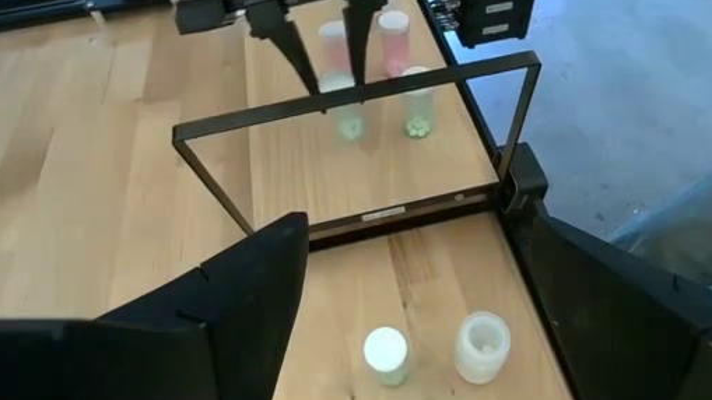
Please give the horizontal and the vertical move that line up the jaws with the white-capped bottle @ (386, 351). Roughly is fine.
Answer:
1cm to the left, then 15cm down
Given the gripper's current pointing direction, how far ahead of the fingertips is the white-capped bottle @ (386, 351)? Roughly is fine.
Answer:
Roughly 12cm
Would the pink bottle @ (395, 37) remain out ahead of the end effector after it moves 22cm forward? True or false?
Answer:
True
up or down in the picture so the gripper points at the pink bottle @ (395, 37)
Answer:
Up
